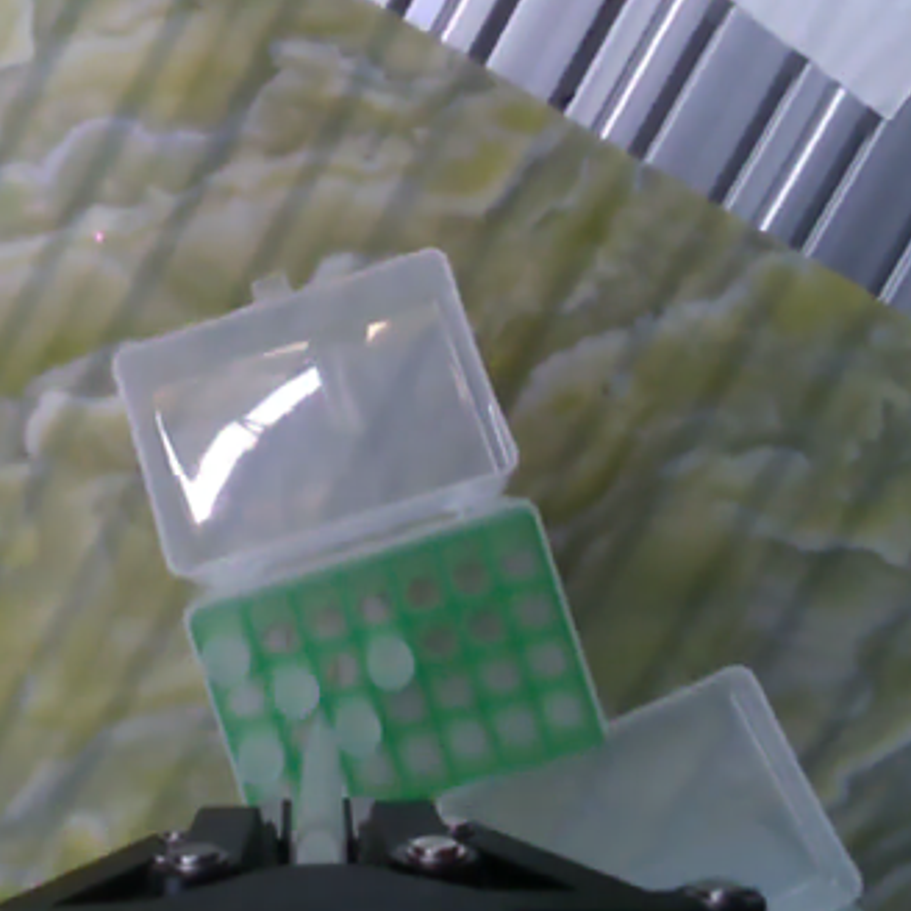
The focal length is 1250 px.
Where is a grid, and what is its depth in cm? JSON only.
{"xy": [406, 648], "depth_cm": 40.6}
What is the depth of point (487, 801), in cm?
55.4
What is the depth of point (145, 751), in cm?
55.6
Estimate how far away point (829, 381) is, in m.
0.545
